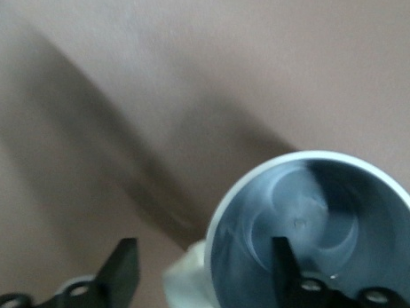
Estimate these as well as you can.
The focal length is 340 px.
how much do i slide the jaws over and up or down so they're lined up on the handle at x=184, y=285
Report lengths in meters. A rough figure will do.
left: 0.01 meters, down: 0.03 meters

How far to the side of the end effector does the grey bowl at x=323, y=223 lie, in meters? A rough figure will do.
right: 0.07 meters

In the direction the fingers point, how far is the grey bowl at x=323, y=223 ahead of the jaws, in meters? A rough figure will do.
0.03 meters

